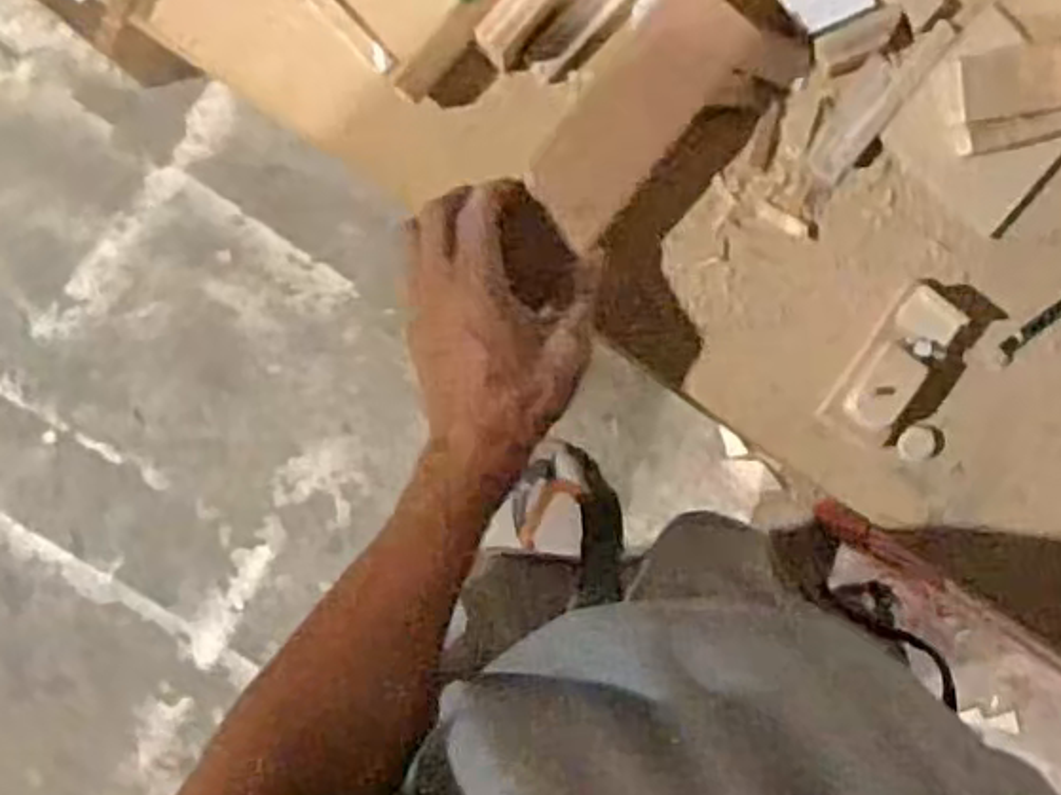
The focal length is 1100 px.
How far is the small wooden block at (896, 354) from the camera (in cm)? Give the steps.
Endpoints: (949, 297), (850, 429)
Actual size ≈ 9.5 cm
Size in the image = √((949 - 850)² + (429 - 297)²) = 165 px
Distance from the camera = focal length × actual size / size in the image = 1100 × 9.5 / 165 = 63.3 cm
